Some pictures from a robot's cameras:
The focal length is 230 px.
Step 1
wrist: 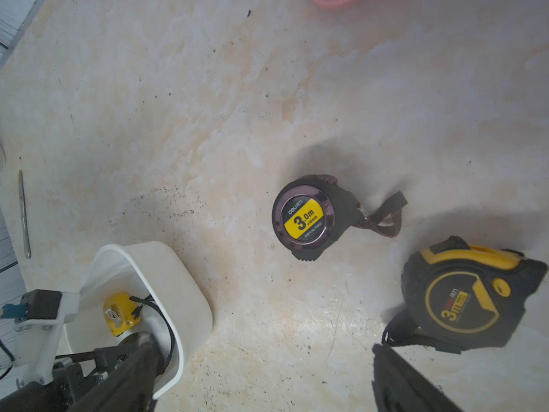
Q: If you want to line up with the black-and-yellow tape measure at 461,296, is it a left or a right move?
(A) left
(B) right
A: B
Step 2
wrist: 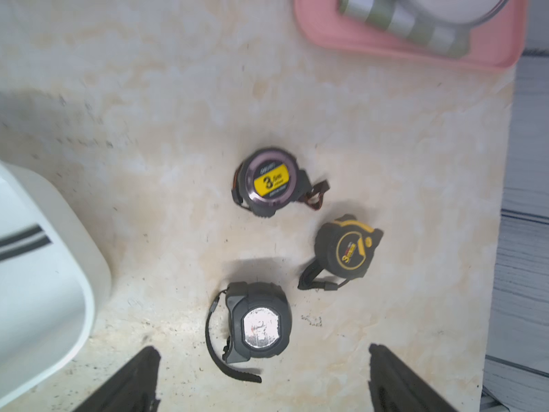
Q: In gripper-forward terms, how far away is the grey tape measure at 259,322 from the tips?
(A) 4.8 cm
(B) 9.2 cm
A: B
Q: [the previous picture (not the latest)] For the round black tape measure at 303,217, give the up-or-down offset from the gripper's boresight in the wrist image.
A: up by 1.0 cm
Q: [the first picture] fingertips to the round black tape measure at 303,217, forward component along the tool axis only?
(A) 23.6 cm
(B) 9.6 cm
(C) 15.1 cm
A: B
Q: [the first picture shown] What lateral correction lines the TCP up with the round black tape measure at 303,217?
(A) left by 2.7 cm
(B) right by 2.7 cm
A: B
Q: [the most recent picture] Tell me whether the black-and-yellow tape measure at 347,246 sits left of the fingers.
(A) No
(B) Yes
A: A
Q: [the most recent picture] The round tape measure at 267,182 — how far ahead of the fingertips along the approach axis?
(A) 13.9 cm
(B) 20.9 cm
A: A
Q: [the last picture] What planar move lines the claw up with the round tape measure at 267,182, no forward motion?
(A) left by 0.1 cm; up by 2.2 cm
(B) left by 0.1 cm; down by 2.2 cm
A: A
